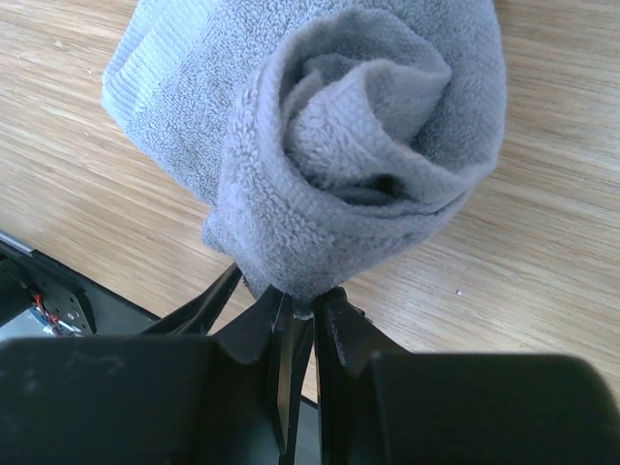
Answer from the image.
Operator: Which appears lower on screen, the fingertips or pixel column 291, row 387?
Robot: pixel column 291, row 387
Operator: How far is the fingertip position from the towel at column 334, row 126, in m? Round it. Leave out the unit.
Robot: 0.07
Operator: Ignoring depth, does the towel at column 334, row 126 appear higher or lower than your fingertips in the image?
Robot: higher
